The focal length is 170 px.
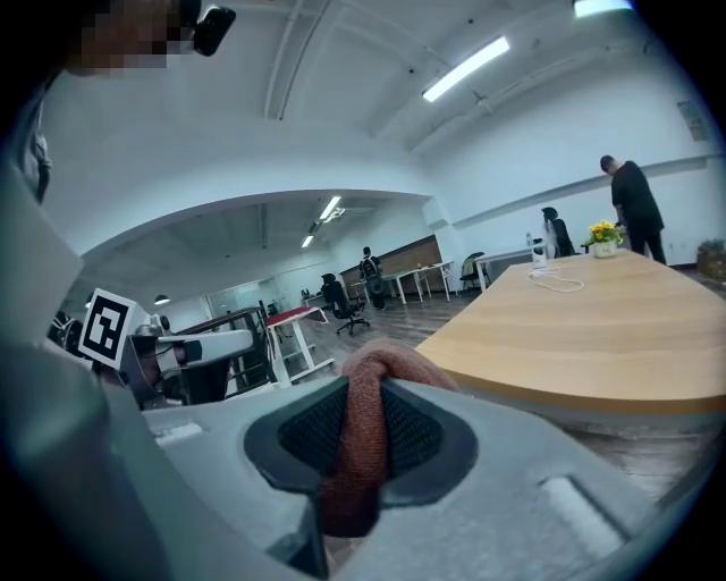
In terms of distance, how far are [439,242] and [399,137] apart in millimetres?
2151

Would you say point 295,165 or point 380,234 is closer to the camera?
point 295,165

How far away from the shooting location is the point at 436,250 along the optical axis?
359.4 cm

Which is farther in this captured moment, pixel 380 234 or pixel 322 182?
pixel 380 234

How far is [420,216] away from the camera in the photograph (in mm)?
3561

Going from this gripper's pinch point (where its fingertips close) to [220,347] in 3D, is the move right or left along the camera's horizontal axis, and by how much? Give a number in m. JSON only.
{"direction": "left", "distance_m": 0.145}

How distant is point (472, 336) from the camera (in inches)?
14.00

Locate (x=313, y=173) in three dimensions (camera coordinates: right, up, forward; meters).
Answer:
(-0.616, 1.437, 1.770)

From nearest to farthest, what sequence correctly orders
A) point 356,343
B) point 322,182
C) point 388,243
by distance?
point 322,182 → point 356,343 → point 388,243

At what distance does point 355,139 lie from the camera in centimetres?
211.3

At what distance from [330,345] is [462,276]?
2.623m

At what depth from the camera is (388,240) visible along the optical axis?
4.542 meters

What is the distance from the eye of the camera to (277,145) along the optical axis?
5.045 ft

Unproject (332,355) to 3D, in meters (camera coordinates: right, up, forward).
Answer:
(-0.435, -0.857, 2.229)

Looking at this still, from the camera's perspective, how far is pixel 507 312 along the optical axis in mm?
398

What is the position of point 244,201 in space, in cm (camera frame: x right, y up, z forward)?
(-127.3, 96.5, 146.7)

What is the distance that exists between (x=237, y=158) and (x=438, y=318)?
3.280 m

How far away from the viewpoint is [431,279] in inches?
156.24

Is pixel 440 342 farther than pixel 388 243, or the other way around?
pixel 388 243

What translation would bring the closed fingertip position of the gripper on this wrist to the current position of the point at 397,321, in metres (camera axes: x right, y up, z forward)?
(0.563, -0.443, 2.765)

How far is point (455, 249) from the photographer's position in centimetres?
310.3

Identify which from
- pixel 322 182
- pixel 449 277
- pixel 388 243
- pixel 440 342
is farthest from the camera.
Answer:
pixel 388 243

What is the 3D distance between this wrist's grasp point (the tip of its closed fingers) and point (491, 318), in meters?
0.461

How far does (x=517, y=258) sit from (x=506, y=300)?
283.2 centimetres

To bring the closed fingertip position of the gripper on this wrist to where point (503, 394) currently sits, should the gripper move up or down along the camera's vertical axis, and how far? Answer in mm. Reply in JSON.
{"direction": "down", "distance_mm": 101}

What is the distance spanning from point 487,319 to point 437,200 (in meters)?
3.309

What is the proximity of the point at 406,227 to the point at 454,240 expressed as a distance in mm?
1279
